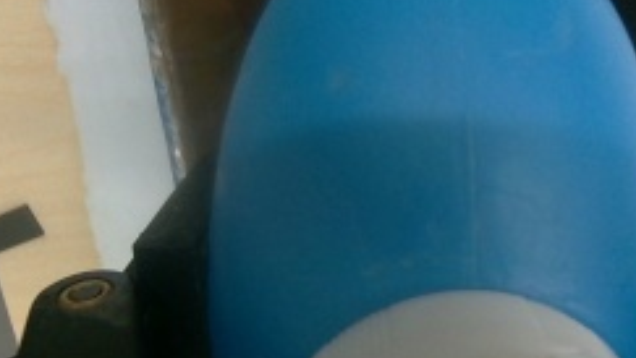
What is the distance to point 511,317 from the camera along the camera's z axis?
0.192 ft

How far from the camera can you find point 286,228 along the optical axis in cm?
7.0

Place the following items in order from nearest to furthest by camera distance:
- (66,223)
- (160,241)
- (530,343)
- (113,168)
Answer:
(530,343)
(160,241)
(113,168)
(66,223)

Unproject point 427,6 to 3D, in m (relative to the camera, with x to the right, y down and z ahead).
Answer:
(0.014, -0.022, 0.072)

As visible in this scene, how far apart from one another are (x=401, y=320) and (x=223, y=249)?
27mm

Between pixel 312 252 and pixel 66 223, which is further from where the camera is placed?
pixel 66 223

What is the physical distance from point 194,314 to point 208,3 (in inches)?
2.80

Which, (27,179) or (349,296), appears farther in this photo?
(27,179)

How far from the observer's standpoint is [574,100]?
0.227 feet

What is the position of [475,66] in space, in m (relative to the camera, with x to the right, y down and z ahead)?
(0.020, -0.014, 0.069)

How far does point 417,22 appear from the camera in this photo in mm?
71

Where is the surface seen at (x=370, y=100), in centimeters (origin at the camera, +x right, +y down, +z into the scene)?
(0.6, -1.0, 6.9)

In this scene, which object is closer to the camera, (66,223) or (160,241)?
(160,241)

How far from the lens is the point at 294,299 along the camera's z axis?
69 mm

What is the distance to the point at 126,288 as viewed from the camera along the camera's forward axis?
74mm

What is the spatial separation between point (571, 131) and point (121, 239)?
29.2 centimetres

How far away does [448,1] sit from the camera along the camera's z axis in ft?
0.236

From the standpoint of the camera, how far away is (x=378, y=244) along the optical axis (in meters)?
0.066

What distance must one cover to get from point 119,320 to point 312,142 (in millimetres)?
31

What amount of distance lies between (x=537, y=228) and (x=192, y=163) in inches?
2.20

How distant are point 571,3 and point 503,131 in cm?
2.4

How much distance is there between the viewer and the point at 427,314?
61 mm

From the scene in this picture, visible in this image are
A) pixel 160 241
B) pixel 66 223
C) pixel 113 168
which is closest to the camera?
pixel 160 241
